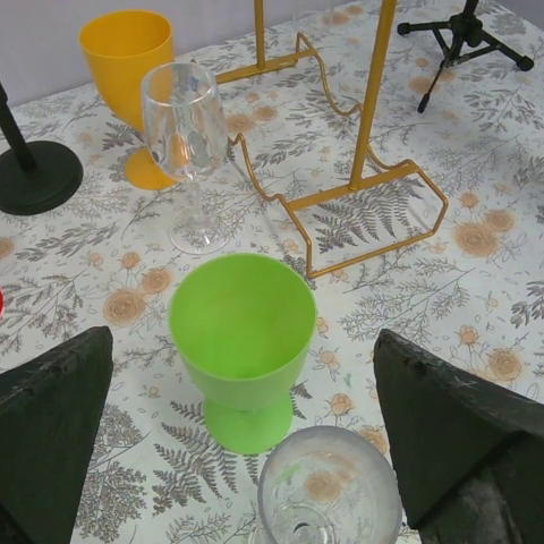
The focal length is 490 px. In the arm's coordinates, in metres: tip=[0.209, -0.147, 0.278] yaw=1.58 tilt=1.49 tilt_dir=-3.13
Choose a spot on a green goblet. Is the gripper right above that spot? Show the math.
Green goblet: at (241, 306)
Going straight down, the gripper lands at: (249, 506)
Offset right in the picture ~ -0.003 m
Offset up in the picture ~ 0.103 m
Picture right, in the arm's axes = (cos(yaw), sin(yaw)) = (cos(1.58), sin(1.58)) = (-0.009, 1.000)
Picture up, in the arm's axes = (-sin(yaw), cos(yaw)) = (-1.000, -0.009)
Move = offset right * picture right + offset up * picture up = -0.003 * (-0.009, 1.000) + 0.103 * (-1.000, -0.009) = (-0.103, -0.004) m
Target = tip + move = (0.209, -0.147) + (-0.103, -0.004) = (0.106, -0.151) m
Length of the move = sqrt((-0.103)**2 + (-0.004)**2) = 0.103 m
Lined up (within 0.02 m)? 0.103 >= 0.02, so no
